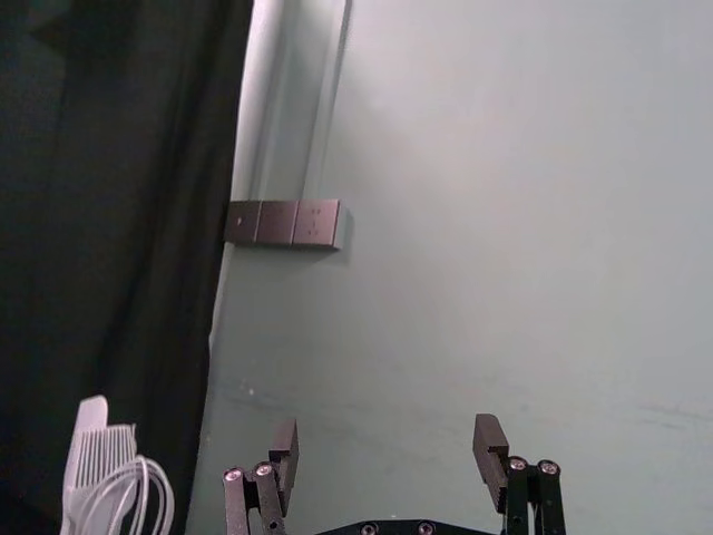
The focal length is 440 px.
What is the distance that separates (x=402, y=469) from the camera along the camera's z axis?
0.707 meters

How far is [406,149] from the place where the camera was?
794 mm

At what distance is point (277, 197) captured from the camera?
89.8 centimetres

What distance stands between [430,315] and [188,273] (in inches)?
18.84

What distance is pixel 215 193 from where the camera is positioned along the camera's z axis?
2.907 feet

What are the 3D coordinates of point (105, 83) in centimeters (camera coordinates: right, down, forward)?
(-43.8, -32.5, 76.0)

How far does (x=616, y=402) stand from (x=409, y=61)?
0.665m

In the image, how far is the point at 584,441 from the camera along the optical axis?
0.608 m

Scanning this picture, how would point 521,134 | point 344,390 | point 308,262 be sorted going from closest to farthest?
point 521,134 < point 344,390 < point 308,262

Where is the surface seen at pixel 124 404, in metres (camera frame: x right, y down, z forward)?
(-0.421, 0.246, 0.792)

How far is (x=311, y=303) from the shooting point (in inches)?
32.78

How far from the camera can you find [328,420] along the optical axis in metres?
0.778

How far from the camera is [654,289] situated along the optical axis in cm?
60.2

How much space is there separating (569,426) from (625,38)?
591mm

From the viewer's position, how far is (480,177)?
0.729 meters

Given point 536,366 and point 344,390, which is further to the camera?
point 344,390

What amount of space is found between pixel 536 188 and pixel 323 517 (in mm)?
653

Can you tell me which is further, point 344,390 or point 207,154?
point 207,154

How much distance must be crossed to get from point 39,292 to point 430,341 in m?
0.640

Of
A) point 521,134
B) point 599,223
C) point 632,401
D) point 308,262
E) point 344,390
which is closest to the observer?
point 632,401

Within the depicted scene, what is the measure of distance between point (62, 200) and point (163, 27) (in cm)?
37.9

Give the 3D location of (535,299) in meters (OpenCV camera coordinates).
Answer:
(0.273, 0.047, 0.666)
